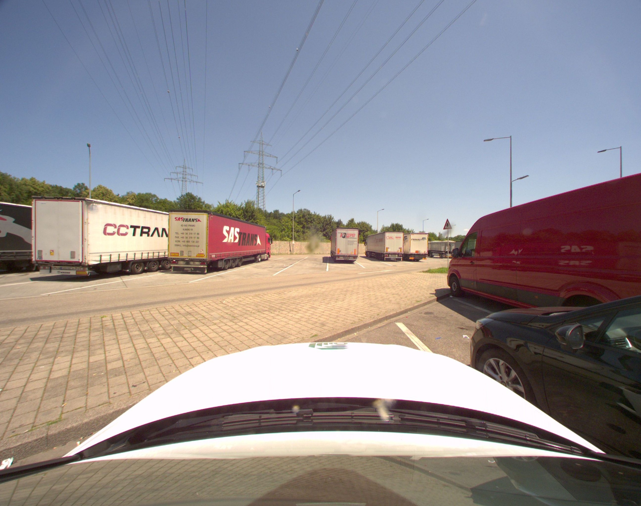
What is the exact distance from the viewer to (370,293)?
8.08 metres

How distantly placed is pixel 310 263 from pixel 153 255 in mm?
13873

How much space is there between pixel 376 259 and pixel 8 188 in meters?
109

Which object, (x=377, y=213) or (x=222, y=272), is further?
(x=377, y=213)

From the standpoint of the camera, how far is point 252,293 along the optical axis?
854 cm

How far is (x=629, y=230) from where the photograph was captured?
3.14 meters

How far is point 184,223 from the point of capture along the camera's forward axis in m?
15.0

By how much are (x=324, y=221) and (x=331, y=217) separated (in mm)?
4045

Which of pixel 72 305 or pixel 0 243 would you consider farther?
pixel 0 243

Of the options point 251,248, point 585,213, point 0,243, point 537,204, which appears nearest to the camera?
point 585,213

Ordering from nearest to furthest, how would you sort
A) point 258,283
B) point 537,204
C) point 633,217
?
point 633,217, point 537,204, point 258,283

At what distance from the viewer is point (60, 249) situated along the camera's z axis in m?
11.5

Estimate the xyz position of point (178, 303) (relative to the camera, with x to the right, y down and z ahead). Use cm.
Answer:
(-421, 148, 690)

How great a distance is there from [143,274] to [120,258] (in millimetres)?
1867

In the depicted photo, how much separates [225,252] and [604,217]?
18.3 metres

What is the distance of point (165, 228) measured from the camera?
16889mm

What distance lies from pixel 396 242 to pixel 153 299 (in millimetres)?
28669

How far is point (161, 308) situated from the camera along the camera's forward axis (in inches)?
226

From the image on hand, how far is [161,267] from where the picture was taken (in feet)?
55.4

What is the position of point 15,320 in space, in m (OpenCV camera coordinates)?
(-6.99, 1.53, 5.41)

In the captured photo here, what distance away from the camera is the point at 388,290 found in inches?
335

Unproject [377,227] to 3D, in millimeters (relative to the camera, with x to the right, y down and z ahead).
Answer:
(15101, -6834, 68732)

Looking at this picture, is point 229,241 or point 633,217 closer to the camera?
point 633,217
